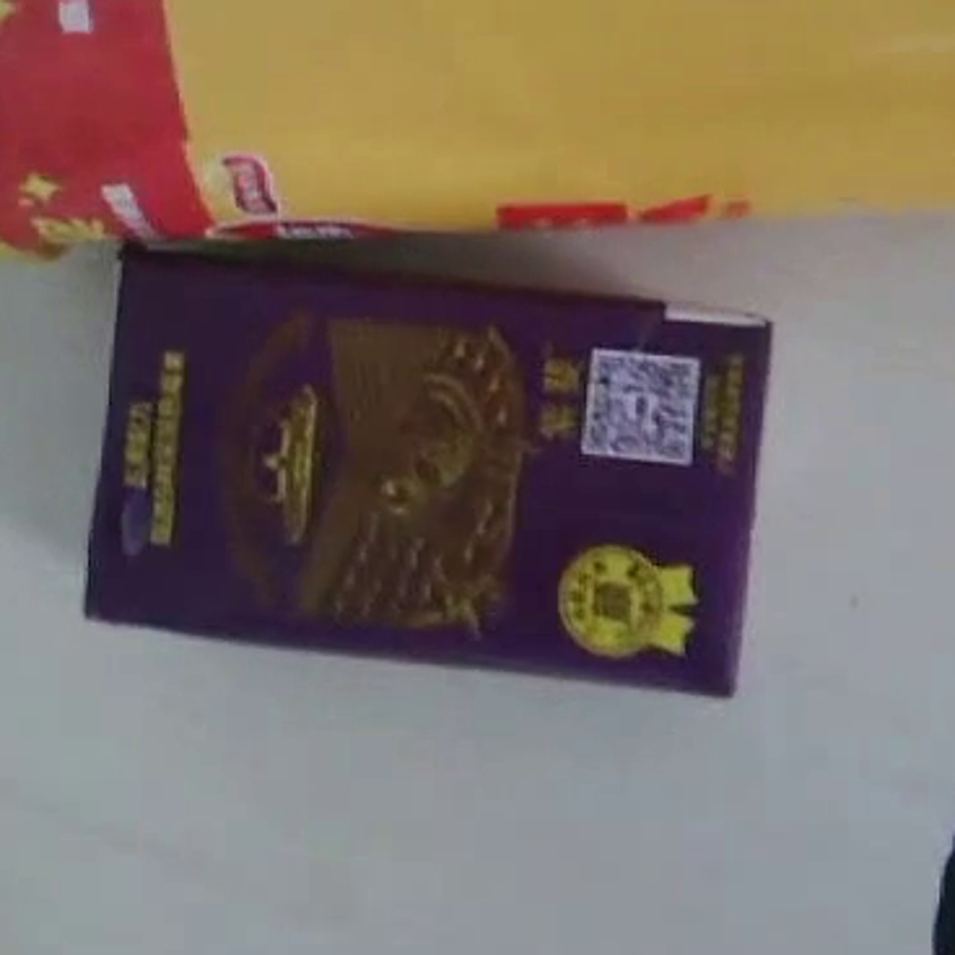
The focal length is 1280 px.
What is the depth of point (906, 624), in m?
0.191
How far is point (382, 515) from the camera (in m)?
0.161
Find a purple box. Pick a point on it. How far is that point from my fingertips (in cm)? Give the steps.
Where the fingertips would meet: pixel (422, 858), depth ≈ 12.0 cm
Purple box: pixel (362, 465), depth ≈ 16.2 cm
Ahead = object depth - fingertip depth = 16.2 - 12.0 = 4.2 cm
Right of the fingertips ≈ -0.8 cm
Down from the fingertips ≈ -3.9 cm
Total distance = √(ahead² + right² + down²) = √(4.2² + (-0.8)² + (-3.9)²) = 5.8 cm
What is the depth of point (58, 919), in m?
0.200
